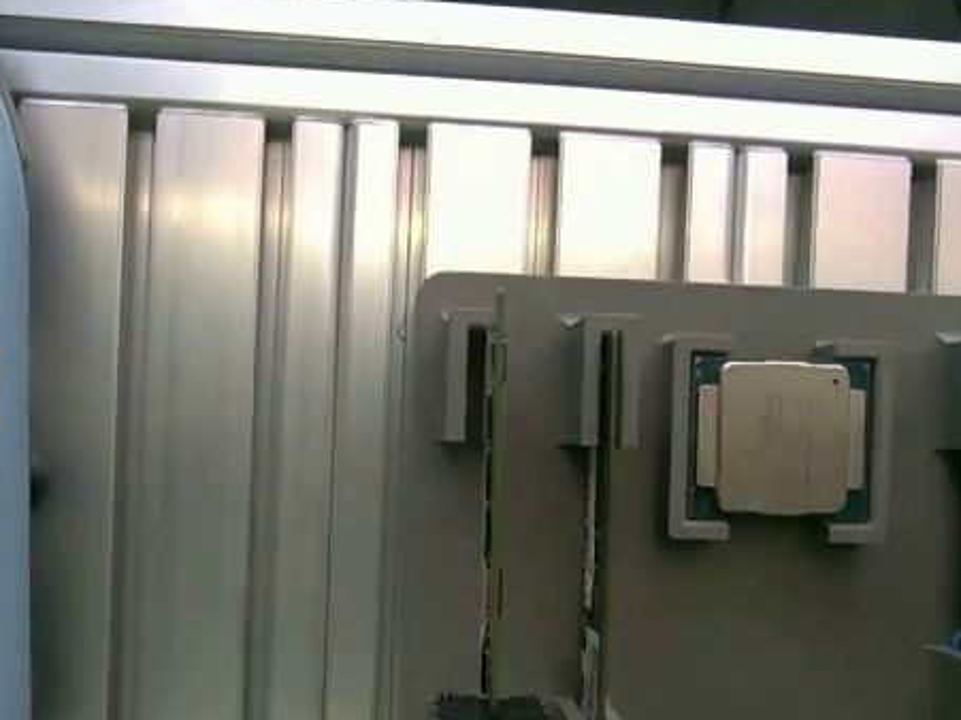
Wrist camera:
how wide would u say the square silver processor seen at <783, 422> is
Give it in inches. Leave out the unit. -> 1.9
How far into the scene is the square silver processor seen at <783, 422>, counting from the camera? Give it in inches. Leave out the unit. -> 9.4
